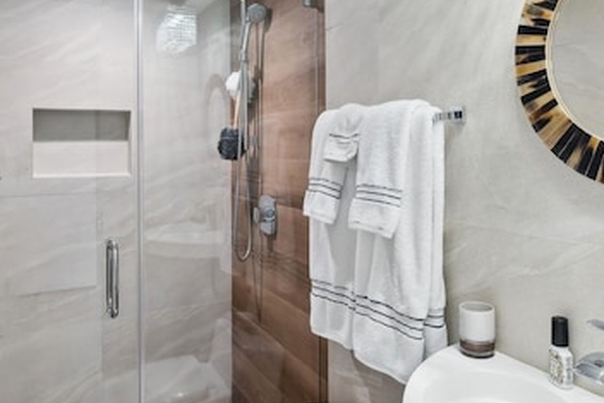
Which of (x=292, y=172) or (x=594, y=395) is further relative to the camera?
(x=292, y=172)

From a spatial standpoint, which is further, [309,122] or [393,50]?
[309,122]

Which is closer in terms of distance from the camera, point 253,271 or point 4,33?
point 4,33

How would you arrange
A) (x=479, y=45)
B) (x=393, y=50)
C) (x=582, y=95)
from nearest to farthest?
(x=582, y=95)
(x=479, y=45)
(x=393, y=50)

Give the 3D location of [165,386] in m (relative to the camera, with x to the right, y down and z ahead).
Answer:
(-0.51, 0.70, 2.07)

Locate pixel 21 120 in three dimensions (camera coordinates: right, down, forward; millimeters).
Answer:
(-949, -277, 1839)

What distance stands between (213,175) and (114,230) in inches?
16.1

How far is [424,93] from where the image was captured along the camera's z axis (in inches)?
59.7

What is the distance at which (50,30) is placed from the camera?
184 centimetres

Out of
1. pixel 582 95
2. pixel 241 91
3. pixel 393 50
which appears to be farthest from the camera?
pixel 241 91

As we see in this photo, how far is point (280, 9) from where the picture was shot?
2.05 meters

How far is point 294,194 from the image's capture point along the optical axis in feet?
6.90

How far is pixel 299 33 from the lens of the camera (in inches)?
80.8

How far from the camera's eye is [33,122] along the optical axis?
6.06ft

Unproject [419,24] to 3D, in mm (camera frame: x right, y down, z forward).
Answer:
(350, -524, 1523)

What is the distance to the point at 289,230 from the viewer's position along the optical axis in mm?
2113

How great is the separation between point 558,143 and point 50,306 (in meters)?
1.78

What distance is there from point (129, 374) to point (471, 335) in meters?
1.34

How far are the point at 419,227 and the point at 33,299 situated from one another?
141 cm

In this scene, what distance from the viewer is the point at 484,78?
1.31m

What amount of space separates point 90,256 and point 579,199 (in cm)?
164

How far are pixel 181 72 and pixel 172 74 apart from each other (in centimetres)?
3

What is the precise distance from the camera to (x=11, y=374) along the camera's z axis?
77.7 inches
